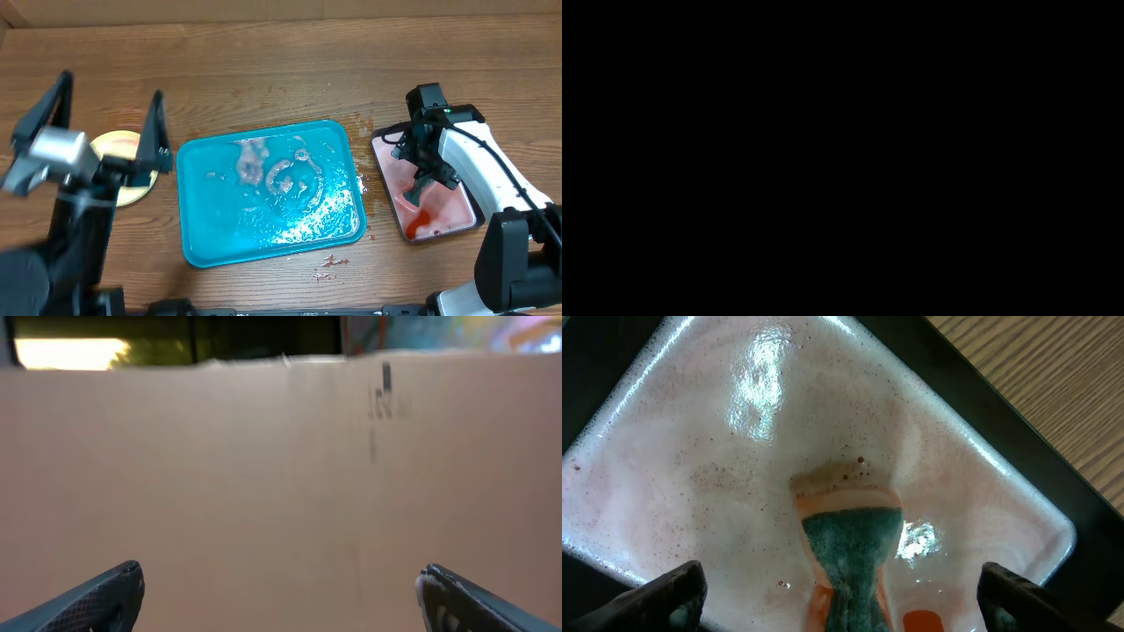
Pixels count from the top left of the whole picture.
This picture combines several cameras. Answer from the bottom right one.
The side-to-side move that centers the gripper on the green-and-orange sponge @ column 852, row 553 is 0.5 cm to the right.
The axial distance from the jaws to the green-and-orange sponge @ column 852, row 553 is 2.2 cm.
